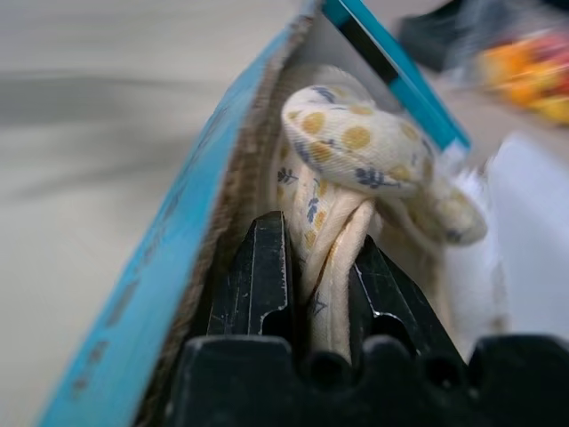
Of the two, the shoe located at (347, 155) and point (509, 84), the farther is point (509, 84).
The range from the camera to point (358, 203) is 3.0 inches.
Seen from the camera, point (330, 169) lies at a depth of 2.9 inches.
The direct distance between the shoe located at (347, 155) and point (24, 189) works out to 9.5 inches.
The distance from the camera to point (271, 383) is 2.2 inches.
From the camera's viewpoint, the farther of point (350, 335) and point (24, 189) is point (24, 189).
The photo places point (471, 370) at a depth of 2.4 inches.
